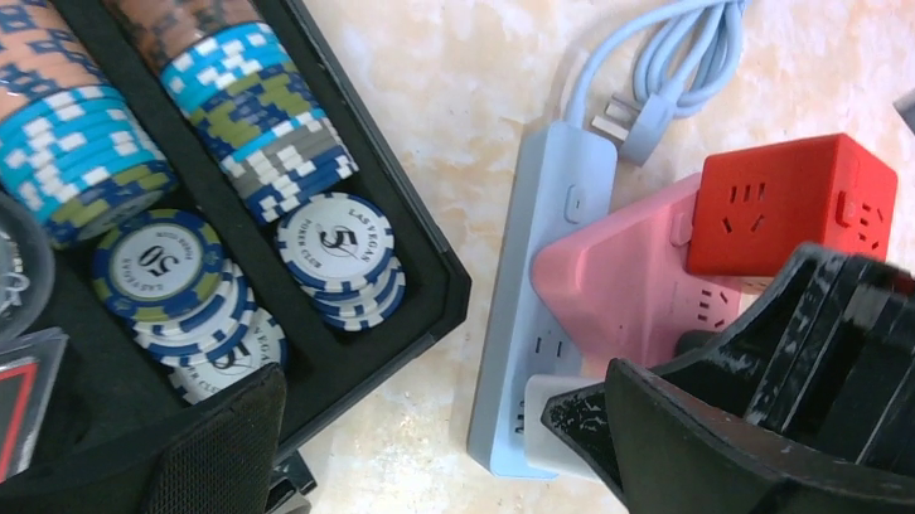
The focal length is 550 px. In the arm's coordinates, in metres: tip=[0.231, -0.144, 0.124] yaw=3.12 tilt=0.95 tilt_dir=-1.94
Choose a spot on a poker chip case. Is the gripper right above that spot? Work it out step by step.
Poker chip case: pixel (115, 396)
Where the gripper would land: (383, 355)
Gap right in the picture ~ -0.085 m
Gap up in the picture ~ -0.010 m
Picture right, in the arm's axes = (cos(yaw), sin(yaw)) = (cos(3.12), sin(3.12)) = (-1.000, 0.022)
Picture up, in the arm's axes = (-sin(yaw), cos(yaw)) = (-0.022, -1.000)
Move = gap right * picture right + gap up * picture up = -0.085 * (-1.000, 0.022) + (-0.010) * (-0.022, -1.000) = (0.085, 0.008) m
New position = tip + move = (0.231, -0.144) + (0.085, 0.008) = (0.316, -0.136) m
Length of the move = sqrt(0.085**2 + 0.008**2) = 0.085 m
Lined up (within 0.02 m)? 0.085 >= 0.02, so no
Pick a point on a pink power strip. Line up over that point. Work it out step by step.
Pink power strip: pixel (619, 292)
Where the gripper would land: (383, 355)
Gap right in the picture ~ 0.110 m
Gap up in the picture ~ 0.025 m
Picture right, in the arm's axes = (cos(yaw), sin(yaw)) = (cos(3.12), sin(3.12)) = (-1.000, 0.022)
Picture up, in the arm's axes = (-sin(yaw), cos(yaw)) = (-0.022, -1.000)
Move = gap right * picture right + gap up * picture up = 0.110 * (-1.000, 0.022) + 0.025 * (-0.022, -1.000) = (-0.111, -0.023) m
New position = tip + move = (0.231, -0.144) + (-0.111, -0.023) = (0.120, -0.167) m
Length of the move = sqrt((-0.111)**2 + (-0.023)**2) = 0.113 m
Already lined up (within 0.02 m)? 0.113 >= 0.02, so no
